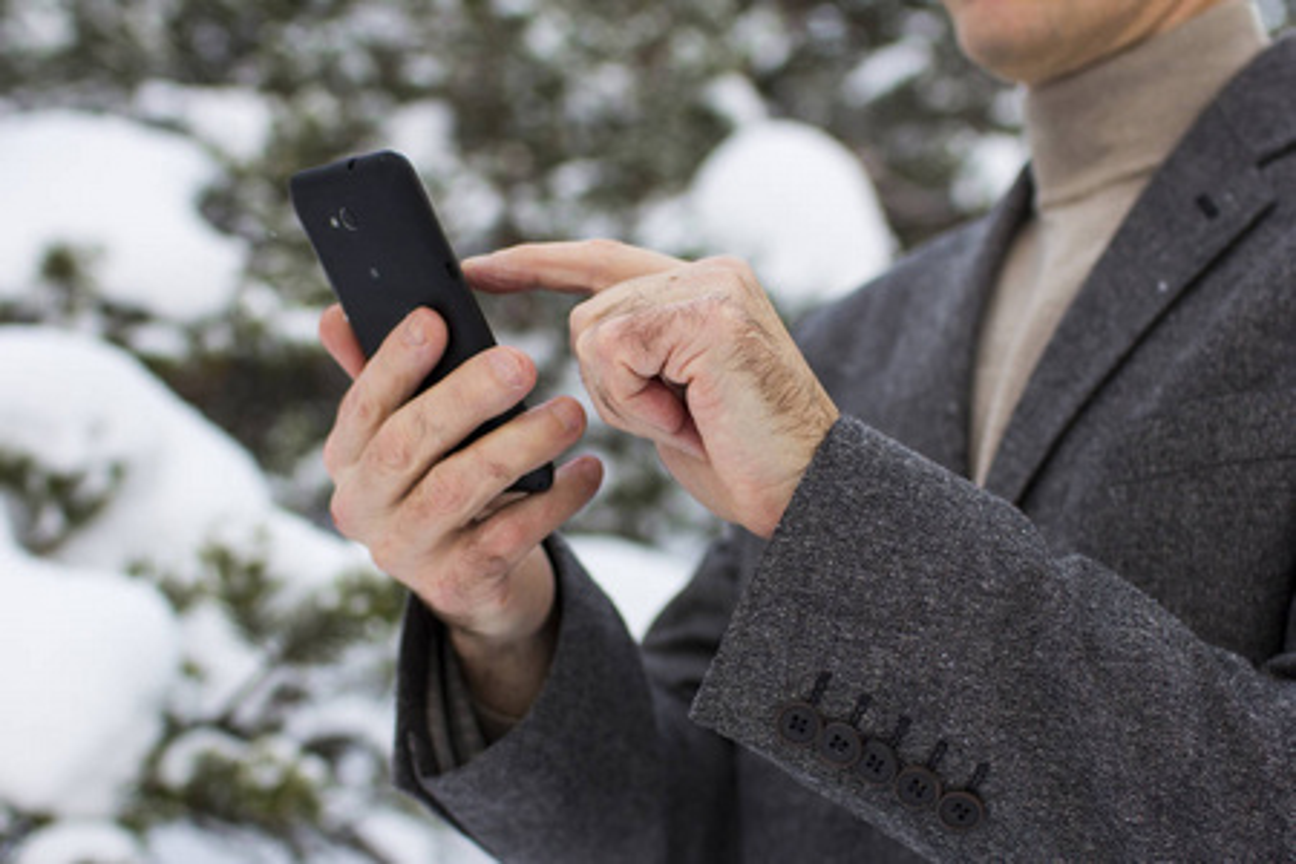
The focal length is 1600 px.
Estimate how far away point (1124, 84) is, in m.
0.664
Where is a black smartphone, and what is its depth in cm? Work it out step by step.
Pixel: (393, 263)
Edge pixels: (326, 165), (545, 488)
Apparent span = √((545 − 326)² + (488 − 165)²) = 390 px
Actual span ≈ 12.5 cm
Depth = focal length × actual span ÷ apparent span = 1600 × 12.5 ÷ 390 = 51.3 cm
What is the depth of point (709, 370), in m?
0.450
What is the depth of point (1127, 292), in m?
0.601
